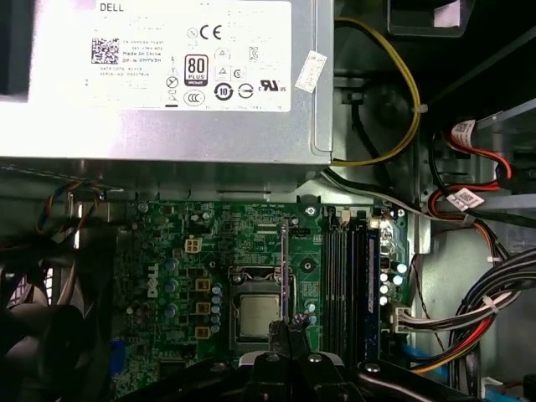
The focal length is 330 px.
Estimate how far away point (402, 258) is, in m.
0.27
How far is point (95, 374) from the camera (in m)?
0.20
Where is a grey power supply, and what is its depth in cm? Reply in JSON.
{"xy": [160, 75], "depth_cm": 12.3}
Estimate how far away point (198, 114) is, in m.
0.12
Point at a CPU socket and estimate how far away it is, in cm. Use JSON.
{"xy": [255, 314], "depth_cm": 25.6}
